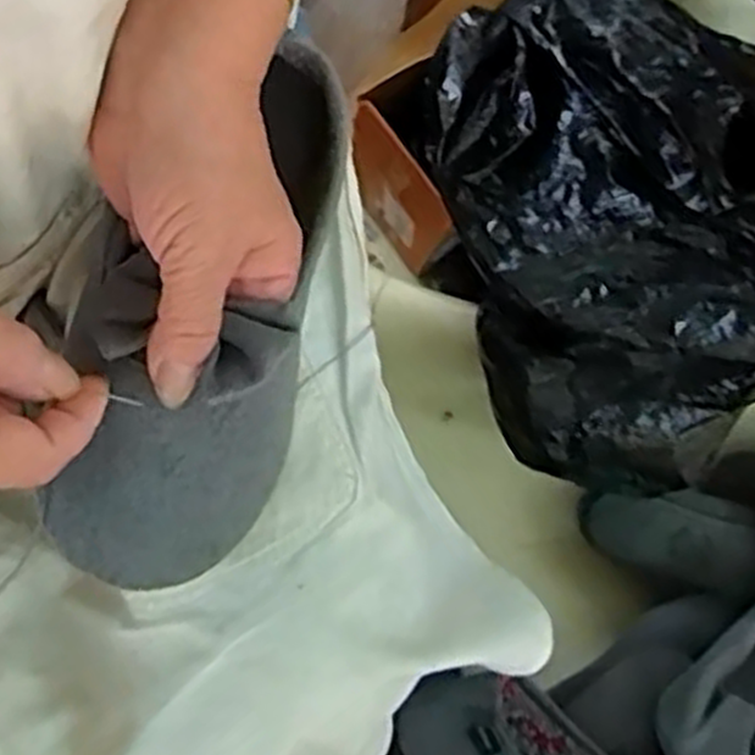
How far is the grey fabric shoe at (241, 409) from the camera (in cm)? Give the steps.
Edge pixels: (287, 35), (182, 584)
Actual size parallel to the image plane ≈ 21.7 cm
Apparent size = sqrt((287 - 182)^2 + (584 - 35)^2) = 559 px
Focal length ≈ 920 px
Distance = focal length * actual size / apparent size = 920 * 21.7 / 559 = 35.7 cm
